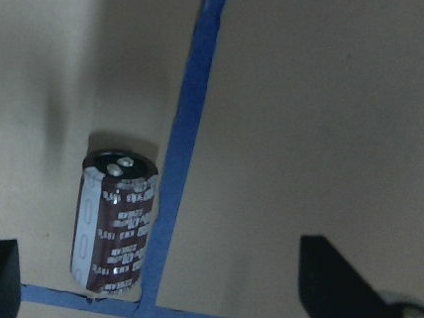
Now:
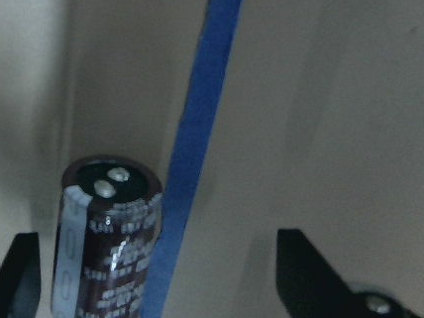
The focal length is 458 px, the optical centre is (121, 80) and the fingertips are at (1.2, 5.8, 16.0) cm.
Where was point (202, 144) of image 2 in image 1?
[190, 142]
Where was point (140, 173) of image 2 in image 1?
[142, 162]
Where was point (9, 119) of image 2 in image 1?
[42, 120]
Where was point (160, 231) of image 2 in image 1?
[158, 211]
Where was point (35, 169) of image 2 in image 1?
[61, 159]
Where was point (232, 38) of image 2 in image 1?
[211, 59]
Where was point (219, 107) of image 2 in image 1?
[203, 113]
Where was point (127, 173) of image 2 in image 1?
[132, 161]
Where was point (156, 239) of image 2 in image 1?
[154, 216]
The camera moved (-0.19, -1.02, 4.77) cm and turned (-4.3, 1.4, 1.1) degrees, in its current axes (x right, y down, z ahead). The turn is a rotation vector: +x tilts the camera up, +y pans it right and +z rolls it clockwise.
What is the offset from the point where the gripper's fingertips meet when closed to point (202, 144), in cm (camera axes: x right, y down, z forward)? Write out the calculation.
Match in image 1: (190, 142)
Lens distortion: small
Without the rotation = (190, 142) rotated by (4.3, -1.4, -1.1) degrees = (179, 106)
Shift in y = 106 - 144 = -38 px
Pixels from centre = 106 - 80 = 26 px
Depth = (focal length * move down - pixels from centre * move ahead) / shift = (458 * (-1.02) - 26 * 4.77) / (-38) = (-467.16 - 124.02) / (-38) = -591.18 / (-38) = 15.6 cm
Right of the camera = (x - centre x) * depth / focal length = (202 - 121) * 15.6 / 458 = 2.8 cm
Down from the camera = (y - centre y) * depth / focal length = (144 - 80) * 15.6 / 458 = 2.2 cm
From the fingertips = (right, down, depth) - fingertips = (2.8, 2.2, 15.6) - (1.2, 5.8, 16.0) = (1.6, -3.6, -0.4) cm
Between the fingers? no
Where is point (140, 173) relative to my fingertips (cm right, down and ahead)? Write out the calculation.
Match in image 1: (142, 162)
Lens distortion: small
Without the rotation = (142, 162) rotated by (4.3, -1.4, -1.1) degrees = (132, 127)
Shift in y = 127 - 173 = -46 px
Pixels from centre = 127 - 80 = 47 px
Depth = (focal length * move down - pixels from centre * move ahead) / shift = (458 * (-1.02) - 47 * 4.77) / (-46) = (-467.16 - 224.19) / (-46) = -691.35 / (-46) = 15.0 cm
Right of the camera = (x - centre x) * depth / focal length = (140 - 121) * 15.0 / 458 = 0.6 cm
Down from the camera = (y - centre y) * depth / focal length = (173 - 80) * 15.0 / 458 = 3.0 cm
From the fingertips = (right, down, depth) - fingertips = (0.6, 3.0, 15.0) - (1.2, 5.8, 16.0) = (-0.6, -2.8, -1.0) cm
Between the fingers? no
